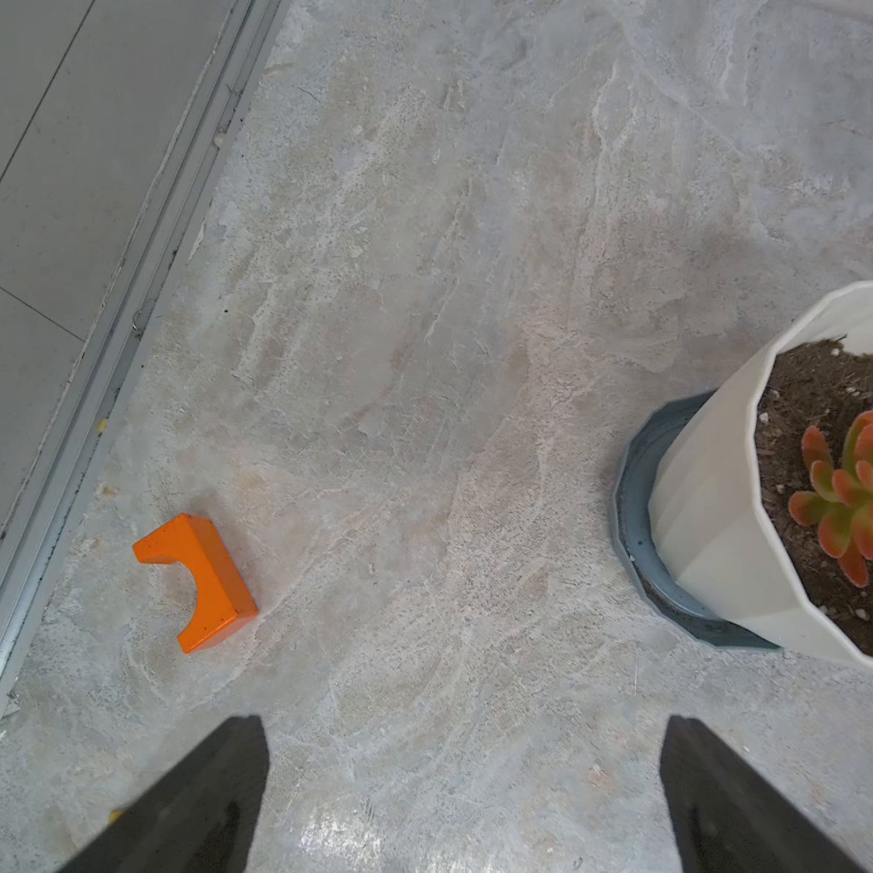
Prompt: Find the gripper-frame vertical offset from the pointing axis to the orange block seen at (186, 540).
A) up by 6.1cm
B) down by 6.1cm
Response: B) down by 6.1cm

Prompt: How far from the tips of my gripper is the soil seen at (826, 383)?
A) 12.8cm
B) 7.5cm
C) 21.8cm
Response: C) 21.8cm

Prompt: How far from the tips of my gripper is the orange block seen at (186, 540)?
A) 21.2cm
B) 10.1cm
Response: A) 21.2cm

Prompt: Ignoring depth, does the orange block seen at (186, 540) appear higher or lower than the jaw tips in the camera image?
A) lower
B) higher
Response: B) higher

